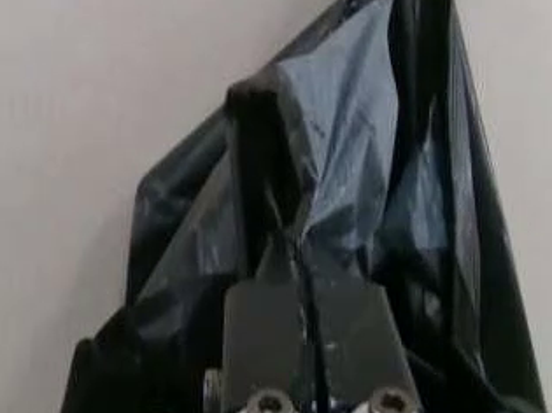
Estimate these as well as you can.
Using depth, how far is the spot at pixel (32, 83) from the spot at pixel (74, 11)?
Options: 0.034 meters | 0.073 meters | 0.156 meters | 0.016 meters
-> 0.034 meters
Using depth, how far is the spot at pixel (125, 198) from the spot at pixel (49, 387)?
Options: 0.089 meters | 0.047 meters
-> 0.089 meters
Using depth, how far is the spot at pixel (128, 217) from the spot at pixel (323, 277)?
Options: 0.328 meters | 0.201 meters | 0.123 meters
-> 0.201 meters
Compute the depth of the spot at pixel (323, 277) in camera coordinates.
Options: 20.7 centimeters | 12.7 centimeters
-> 12.7 centimeters
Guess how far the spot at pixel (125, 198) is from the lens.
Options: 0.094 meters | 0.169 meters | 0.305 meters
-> 0.305 meters
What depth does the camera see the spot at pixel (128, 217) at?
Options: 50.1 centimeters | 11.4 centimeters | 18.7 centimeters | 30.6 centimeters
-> 30.6 centimeters
